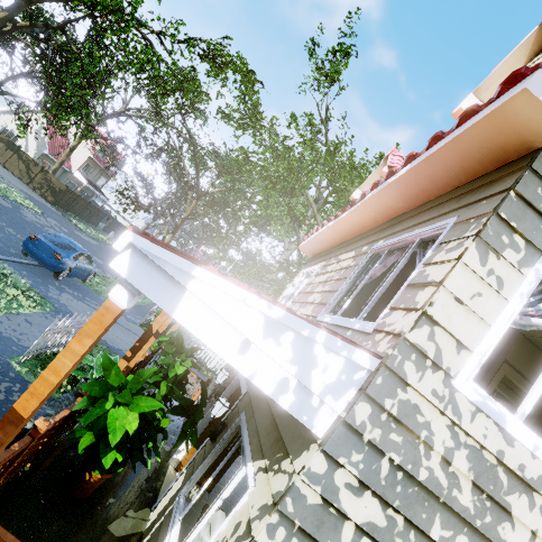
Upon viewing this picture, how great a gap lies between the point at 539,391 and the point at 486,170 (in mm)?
2061

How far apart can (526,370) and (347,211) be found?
4.05 m

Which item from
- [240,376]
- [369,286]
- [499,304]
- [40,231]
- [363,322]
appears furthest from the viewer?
[40,231]

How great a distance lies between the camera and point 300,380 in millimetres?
2586

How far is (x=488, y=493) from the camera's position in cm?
267

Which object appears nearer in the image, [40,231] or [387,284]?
[387,284]

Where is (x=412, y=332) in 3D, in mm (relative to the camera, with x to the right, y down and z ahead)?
(1059, 463, 2694)

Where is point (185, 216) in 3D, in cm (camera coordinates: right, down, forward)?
(-517, -333, 2179)

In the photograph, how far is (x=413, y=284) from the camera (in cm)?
315

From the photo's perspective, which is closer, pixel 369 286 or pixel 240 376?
pixel 369 286

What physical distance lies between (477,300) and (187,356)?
5748 millimetres

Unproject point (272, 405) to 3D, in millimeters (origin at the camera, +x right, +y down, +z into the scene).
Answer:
(15, 1531, 4076)

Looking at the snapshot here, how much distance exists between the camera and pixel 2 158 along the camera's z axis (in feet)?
109

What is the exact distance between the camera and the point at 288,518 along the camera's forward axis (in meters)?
2.50

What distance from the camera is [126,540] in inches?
178

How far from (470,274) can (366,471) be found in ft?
5.48

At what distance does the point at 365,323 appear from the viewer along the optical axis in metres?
3.49

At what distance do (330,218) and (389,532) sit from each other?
651 cm

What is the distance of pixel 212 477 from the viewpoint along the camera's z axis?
166 inches

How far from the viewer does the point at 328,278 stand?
6469 millimetres

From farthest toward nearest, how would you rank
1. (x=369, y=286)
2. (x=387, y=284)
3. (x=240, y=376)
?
(x=240, y=376)
(x=369, y=286)
(x=387, y=284)

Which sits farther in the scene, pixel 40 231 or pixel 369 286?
pixel 40 231

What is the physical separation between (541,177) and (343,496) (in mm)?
2920
